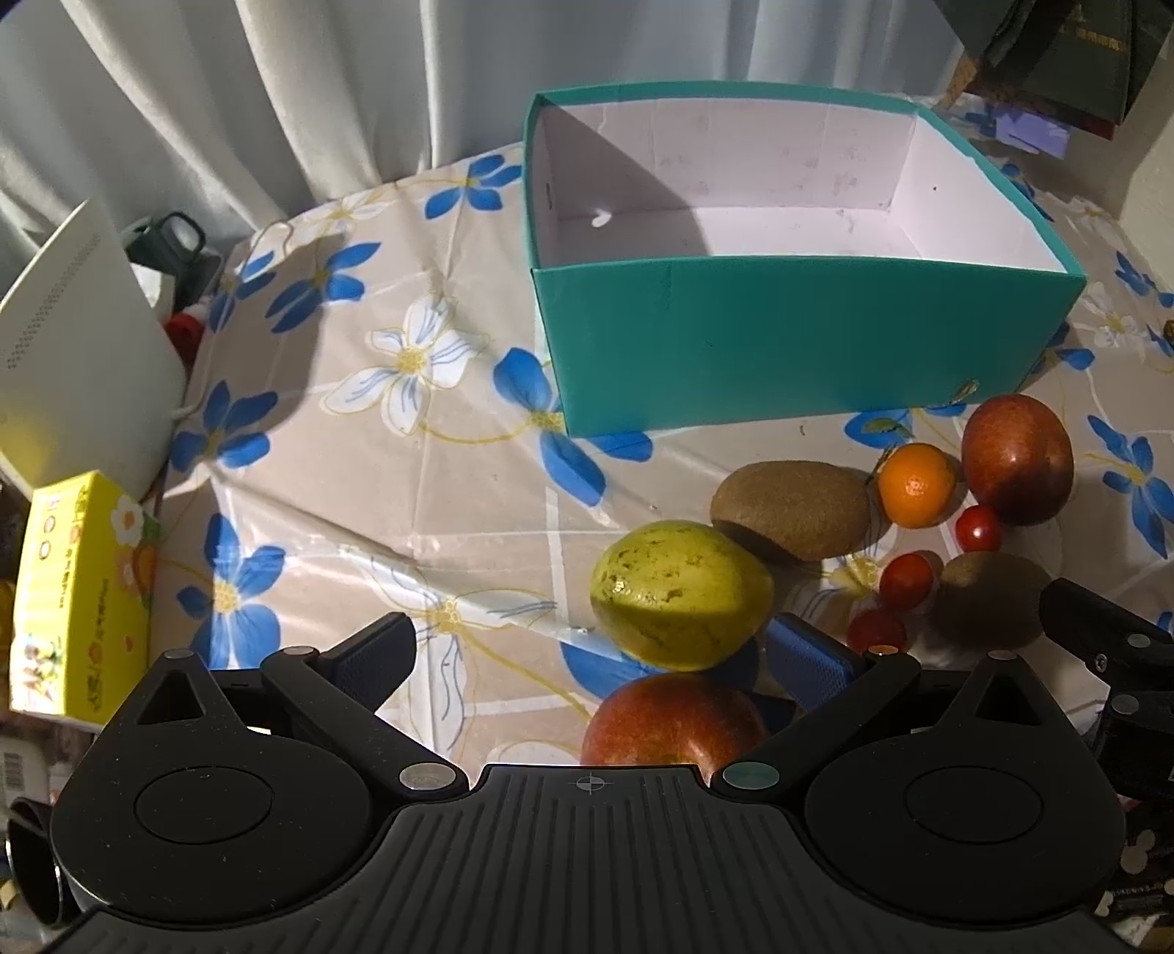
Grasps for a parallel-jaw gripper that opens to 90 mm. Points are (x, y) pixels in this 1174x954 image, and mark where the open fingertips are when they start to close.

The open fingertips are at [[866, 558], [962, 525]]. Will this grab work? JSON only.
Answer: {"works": false, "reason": "slips"}

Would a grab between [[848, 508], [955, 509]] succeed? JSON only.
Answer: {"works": true}

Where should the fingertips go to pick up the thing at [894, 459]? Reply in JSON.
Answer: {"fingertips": [[881, 452], [918, 554]]}

